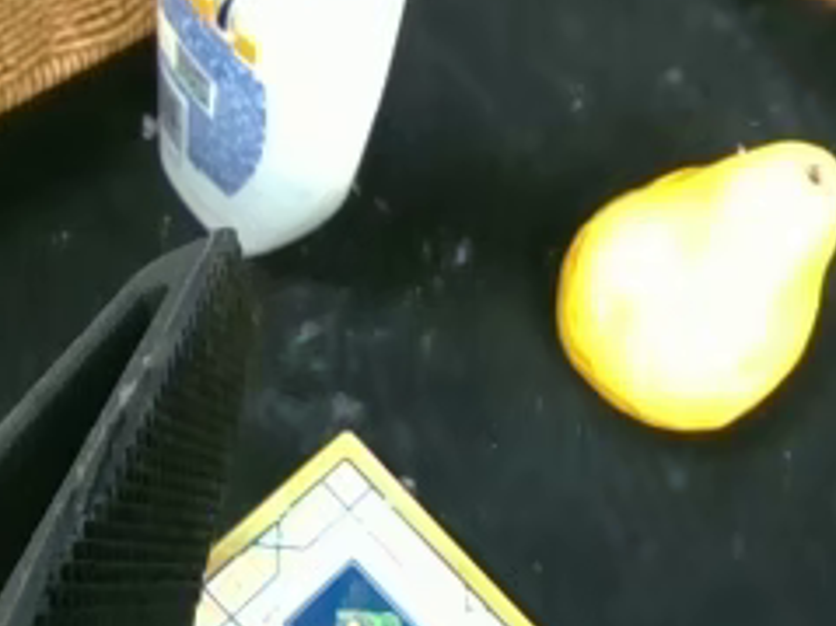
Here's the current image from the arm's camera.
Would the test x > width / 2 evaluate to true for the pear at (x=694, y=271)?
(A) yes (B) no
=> A
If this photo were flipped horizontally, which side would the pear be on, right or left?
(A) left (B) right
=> A
